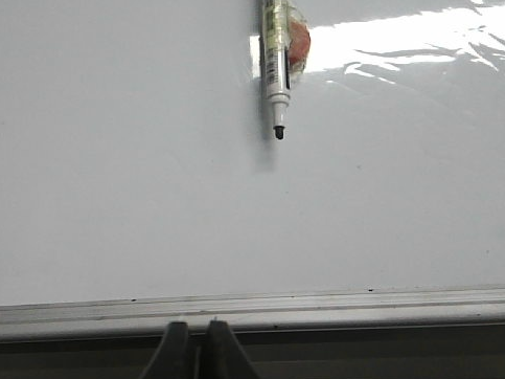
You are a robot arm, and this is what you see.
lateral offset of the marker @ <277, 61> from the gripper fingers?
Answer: Right: 2.0 inches.
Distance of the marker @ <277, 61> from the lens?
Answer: ~12.3 inches.
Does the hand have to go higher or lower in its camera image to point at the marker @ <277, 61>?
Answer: Up.
